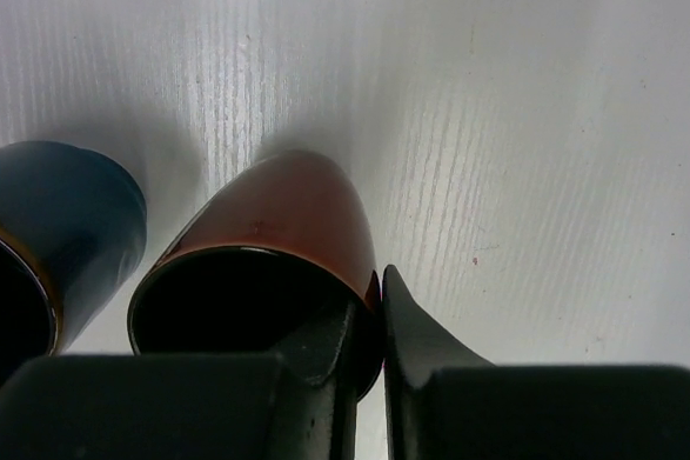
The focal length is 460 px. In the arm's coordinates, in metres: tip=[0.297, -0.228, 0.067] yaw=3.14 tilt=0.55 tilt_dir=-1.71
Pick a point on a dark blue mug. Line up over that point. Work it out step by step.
Dark blue mug: at (68, 210)
Spot straight below the gripper: (369, 275)
Gap right in the image ~ -0.093 m
Gap up in the image ~ 0.023 m
Image right, in the arm's axes = (cos(yaw), sin(yaw)) = (cos(3.14), sin(3.14)) = (-1.000, 0.002)
Image up, in the arm's axes = (-sin(yaw), cos(yaw)) = (-0.002, -1.000)
Move = gap right * image right + gap up * image up = -0.093 * (-1.000, 0.002) + 0.023 * (-0.002, -1.000) = (0.093, -0.023) m
Target = tip + move = (0.297, -0.228) + (0.093, -0.023) = (0.390, -0.251) m
Length of the move = sqrt(0.093**2 + (-0.023)**2) = 0.096 m
Lined up before the move (within 0.02 m)? 0.096 >= 0.02, so no
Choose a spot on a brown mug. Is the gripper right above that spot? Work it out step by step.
Brown mug: at (280, 242)
Spot straight below the gripper: (369, 275)
Gap right in the image ~ -0.024 m
Gap up in the image ~ 0.024 m
Image right, in the arm's axes = (cos(yaw), sin(yaw)) = (cos(3.14), sin(3.14)) = (-1.000, 0.002)
Image up, in the arm's axes = (-sin(yaw), cos(yaw)) = (-0.002, -1.000)
Move = gap right * image right + gap up * image up = -0.024 * (-1.000, 0.002) + 0.024 * (-0.002, -1.000) = (0.024, -0.024) m
Target = tip + move = (0.297, -0.228) + (0.024, -0.024) = (0.321, -0.252) m
Length of the move = sqrt(0.024**2 + (-0.024)**2) = 0.034 m
Lined up (within 0.02 m)? 0.034 >= 0.02, so no
